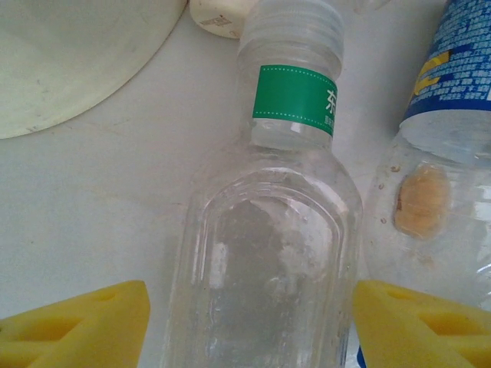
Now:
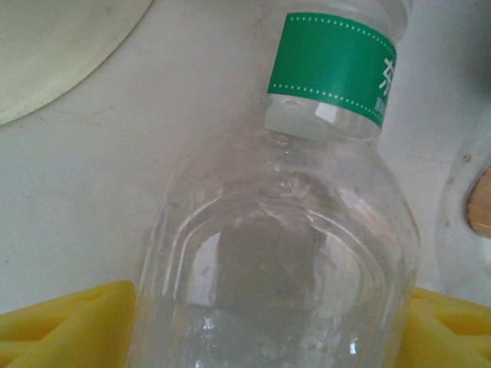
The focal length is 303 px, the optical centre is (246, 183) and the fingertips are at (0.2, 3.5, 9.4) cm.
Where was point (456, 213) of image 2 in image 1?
[386, 211]
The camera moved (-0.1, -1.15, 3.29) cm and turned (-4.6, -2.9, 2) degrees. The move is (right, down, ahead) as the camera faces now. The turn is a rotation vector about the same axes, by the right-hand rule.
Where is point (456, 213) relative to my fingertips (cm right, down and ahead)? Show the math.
Match in image 1: (386, 211)
Lens distortion: small
Corrected for the turn = (386, 211) rotated by (4.6, 2.9, -2) degrees = (405, 182)
Disparity in x = 405 - 456 = -51 px
Pixels from centre = 405 - 246 = 159 px
Depth = (focal length * move right - pixels from centre * move ahead) / disparity = (303 * (-0.1) - 159 * 3.29) / (-51) = (-30.3 - 523.11) / (-51) = -553.41 / (-51) = 10.9 cm
Right of the camera = (x - centre x) * depth / focal length = (456 - 246) * 10.9 / 303 = 7.6 cm
Down from the camera = (y - centre y) * depth / focal length = (213 - 183) * 10.9 / 303 = 1.1 cm
Offset = (right, down, depth) - fingertips = (7.6, 1.1, 10.9) - (0.2, 3.5, 9.4) = (7.4, -2.4, 1.5) cm
Would the fingertips close on that exact spot? no
